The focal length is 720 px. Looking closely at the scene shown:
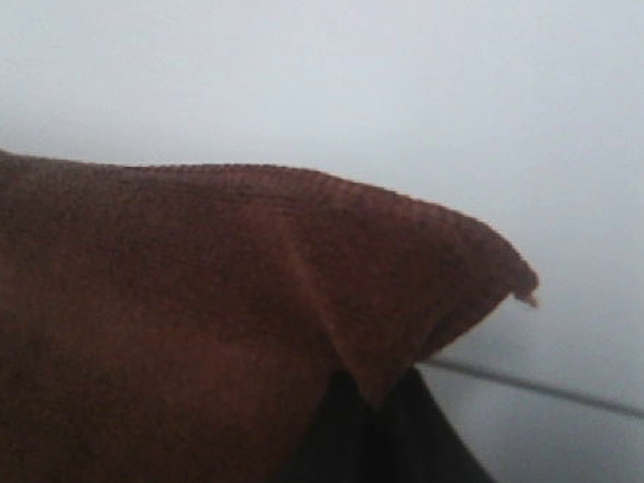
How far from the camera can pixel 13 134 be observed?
206mm

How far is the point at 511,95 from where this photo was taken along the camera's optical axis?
224 mm

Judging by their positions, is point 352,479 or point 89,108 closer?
point 352,479

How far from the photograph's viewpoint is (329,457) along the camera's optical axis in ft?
0.289

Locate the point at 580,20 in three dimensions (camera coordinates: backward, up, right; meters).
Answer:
(-0.238, 0.075, 0.087)

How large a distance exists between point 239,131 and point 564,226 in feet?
0.325

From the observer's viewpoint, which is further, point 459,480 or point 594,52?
point 594,52

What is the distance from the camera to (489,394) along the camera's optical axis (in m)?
0.186

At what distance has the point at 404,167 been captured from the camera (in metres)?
0.210

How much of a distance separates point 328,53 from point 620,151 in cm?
9.6

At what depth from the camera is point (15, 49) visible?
0.217 metres

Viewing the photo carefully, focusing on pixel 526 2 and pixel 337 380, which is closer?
pixel 337 380

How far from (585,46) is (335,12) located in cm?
8.3

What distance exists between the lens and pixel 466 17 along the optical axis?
0.770 feet

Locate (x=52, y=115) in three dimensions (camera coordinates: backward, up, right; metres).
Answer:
(-0.209, 0.035, -0.075)

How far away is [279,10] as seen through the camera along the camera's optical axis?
0.230 meters

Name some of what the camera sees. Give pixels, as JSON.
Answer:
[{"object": "towel", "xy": [130, 378]}]

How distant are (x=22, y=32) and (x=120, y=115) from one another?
40 mm
